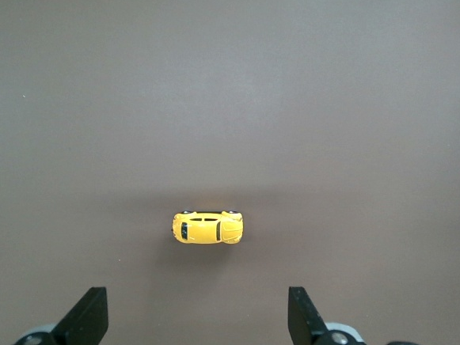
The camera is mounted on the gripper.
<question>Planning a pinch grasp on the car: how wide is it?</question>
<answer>roughly 4.6 cm</answer>
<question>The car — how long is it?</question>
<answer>Maybe 10.5 cm.</answer>
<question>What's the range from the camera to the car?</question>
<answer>Approximately 43.7 cm.</answer>
